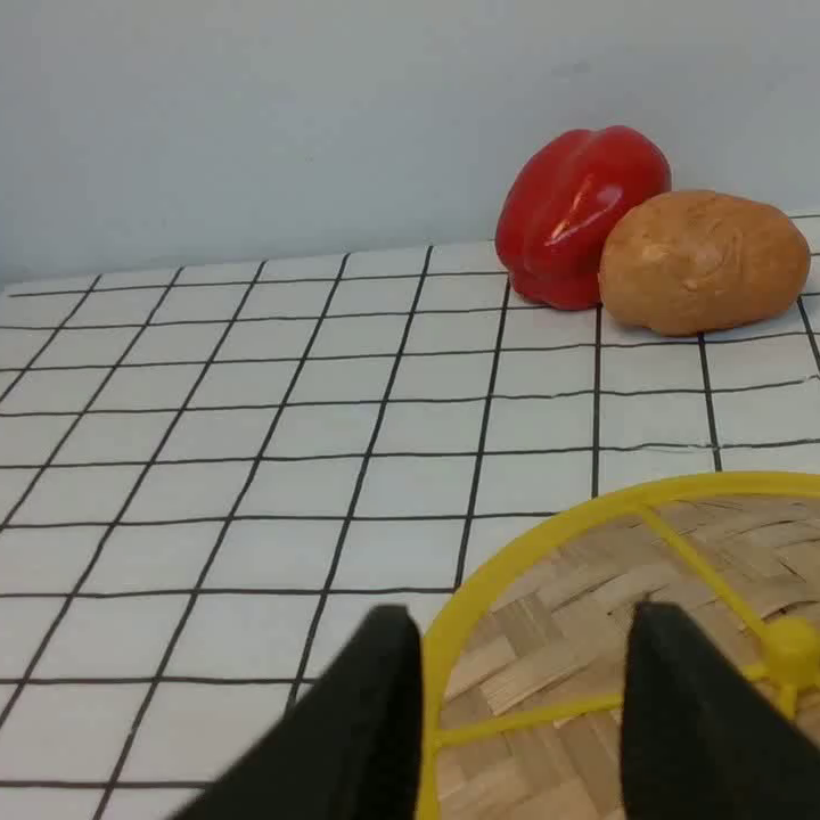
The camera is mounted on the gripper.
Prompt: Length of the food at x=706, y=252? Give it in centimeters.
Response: 8.6 centimeters

